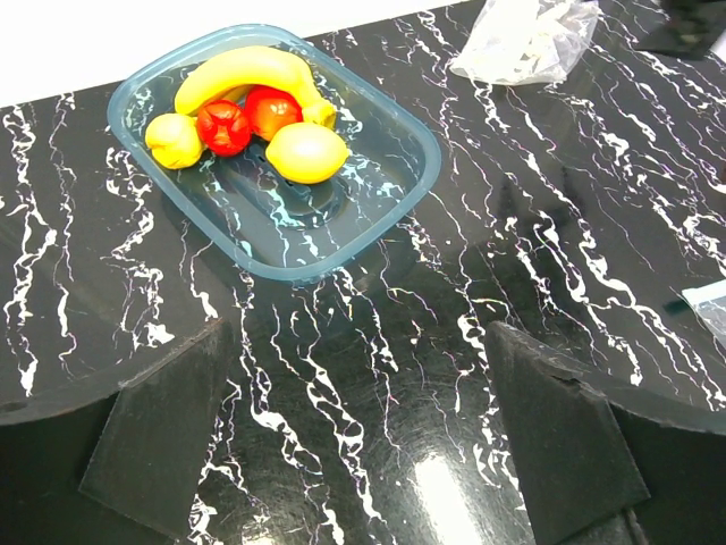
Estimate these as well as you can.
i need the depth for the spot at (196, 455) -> The camera is 4.8 inches from the spot at (196, 455).
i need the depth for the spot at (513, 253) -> The camera is 19.5 inches from the spot at (513, 253).
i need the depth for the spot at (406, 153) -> The camera is 22.2 inches from the spot at (406, 153).
